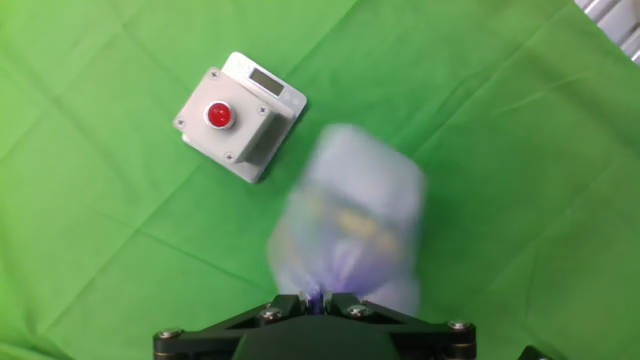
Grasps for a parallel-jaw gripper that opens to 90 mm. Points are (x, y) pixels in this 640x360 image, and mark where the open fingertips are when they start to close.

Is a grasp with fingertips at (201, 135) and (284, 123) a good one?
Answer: No

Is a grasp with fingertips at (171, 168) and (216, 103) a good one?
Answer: No

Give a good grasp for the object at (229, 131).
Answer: [[201, 149], [248, 81]]

